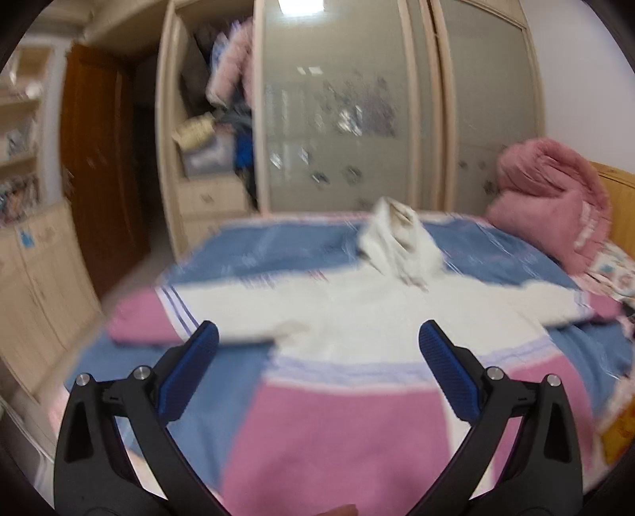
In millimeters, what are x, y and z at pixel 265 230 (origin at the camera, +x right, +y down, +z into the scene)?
(-209, -91, 942)

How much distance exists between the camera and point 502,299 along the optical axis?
16.89 inches

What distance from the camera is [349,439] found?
214 millimetres

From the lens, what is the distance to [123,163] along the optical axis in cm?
152.0

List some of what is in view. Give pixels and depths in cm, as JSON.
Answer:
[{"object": "wardrobe doors", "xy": [337, 119], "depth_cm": 106.4}]

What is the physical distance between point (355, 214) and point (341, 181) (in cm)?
18.1

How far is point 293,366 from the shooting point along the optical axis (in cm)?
30.6

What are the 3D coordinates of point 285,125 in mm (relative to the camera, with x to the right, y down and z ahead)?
(-163, -629, 1073)

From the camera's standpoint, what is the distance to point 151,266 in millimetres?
1850

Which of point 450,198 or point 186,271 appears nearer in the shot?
point 186,271

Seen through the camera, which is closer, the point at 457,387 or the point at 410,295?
the point at 457,387

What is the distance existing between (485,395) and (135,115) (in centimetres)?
292.6

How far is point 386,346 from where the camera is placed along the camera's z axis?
14.19 inches

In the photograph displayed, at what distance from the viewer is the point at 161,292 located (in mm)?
464

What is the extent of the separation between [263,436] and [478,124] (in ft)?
5.178

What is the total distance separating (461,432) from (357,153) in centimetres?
117.5

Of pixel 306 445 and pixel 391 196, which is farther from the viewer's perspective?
pixel 391 196

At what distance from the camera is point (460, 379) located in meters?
0.067
